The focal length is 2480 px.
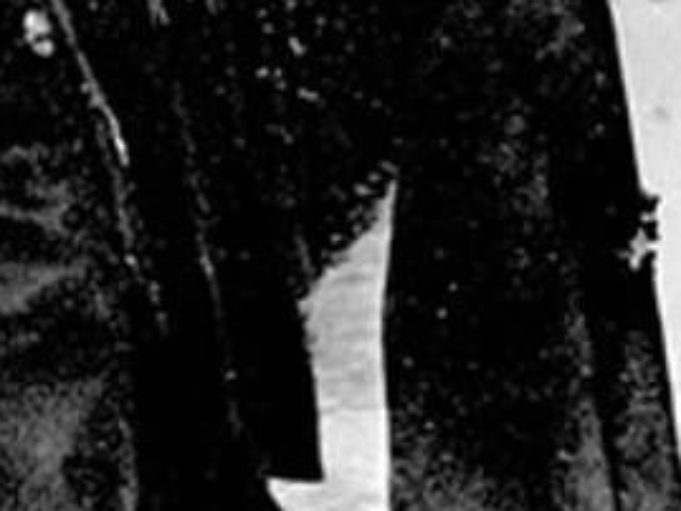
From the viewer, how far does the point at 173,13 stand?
459 cm

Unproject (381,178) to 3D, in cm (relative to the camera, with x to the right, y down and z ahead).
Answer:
(23, -43, 1395)

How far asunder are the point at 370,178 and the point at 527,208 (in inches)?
347

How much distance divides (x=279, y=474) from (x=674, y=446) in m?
0.83

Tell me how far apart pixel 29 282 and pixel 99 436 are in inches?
8.0

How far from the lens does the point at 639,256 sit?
15.9 feet

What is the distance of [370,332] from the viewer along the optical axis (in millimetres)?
9193

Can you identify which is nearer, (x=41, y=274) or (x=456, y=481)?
(x=41, y=274)

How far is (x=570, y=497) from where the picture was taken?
477 cm

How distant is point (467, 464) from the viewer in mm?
4857

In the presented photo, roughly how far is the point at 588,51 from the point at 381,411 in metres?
3.08

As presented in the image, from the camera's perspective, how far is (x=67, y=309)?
262 cm

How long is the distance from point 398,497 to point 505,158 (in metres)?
0.72

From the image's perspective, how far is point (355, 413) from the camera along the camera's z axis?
7.66m

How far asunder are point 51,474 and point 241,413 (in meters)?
2.24

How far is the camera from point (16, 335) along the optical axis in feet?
8.45

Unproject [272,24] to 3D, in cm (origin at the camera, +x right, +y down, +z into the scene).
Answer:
(-25, -86, 927)

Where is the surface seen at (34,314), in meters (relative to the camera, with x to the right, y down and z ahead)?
(-0.31, 0.06, 2.59)

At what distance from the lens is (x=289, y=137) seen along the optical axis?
8.70 metres
